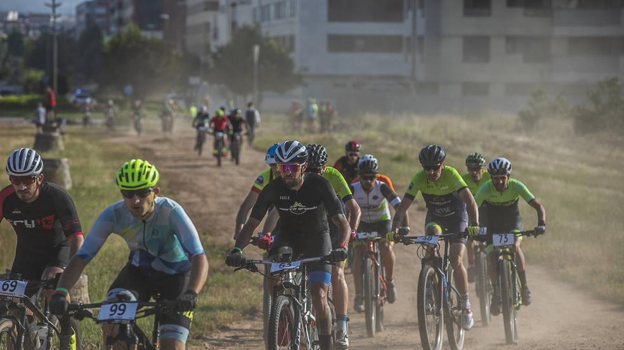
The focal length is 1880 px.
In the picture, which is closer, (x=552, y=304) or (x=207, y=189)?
(x=552, y=304)

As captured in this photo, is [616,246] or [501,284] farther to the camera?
[616,246]

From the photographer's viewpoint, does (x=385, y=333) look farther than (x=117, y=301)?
Yes

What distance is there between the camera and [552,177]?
5678cm

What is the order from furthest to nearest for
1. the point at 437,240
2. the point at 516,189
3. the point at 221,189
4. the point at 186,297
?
the point at 221,189, the point at 516,189, the point at 437,240, the point at 186,297

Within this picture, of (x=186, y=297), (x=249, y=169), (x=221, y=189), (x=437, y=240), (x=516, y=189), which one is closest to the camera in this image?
(x=186, y=297)

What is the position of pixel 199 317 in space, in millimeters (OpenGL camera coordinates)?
(-1323, -1673, -22109)

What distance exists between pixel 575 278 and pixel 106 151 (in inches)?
1877

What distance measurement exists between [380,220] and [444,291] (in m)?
3.97

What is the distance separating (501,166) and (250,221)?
19.7 ft

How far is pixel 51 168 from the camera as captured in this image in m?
44.3

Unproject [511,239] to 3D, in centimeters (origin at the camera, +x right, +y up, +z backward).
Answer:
(214, -70, -2020)

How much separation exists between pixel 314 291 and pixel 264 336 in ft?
4.45

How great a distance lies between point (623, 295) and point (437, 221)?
4977 mm

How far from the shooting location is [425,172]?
20.1 meters

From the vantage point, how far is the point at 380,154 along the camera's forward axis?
68125mm

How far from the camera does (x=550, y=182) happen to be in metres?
52.7

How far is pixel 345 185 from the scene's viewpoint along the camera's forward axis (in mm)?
18141

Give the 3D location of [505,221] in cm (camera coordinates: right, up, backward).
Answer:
(221, -53, -2150)

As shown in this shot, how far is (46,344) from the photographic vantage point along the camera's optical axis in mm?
14102

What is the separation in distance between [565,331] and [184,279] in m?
9.37

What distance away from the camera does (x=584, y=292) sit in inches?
1021

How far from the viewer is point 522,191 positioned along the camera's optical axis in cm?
2106
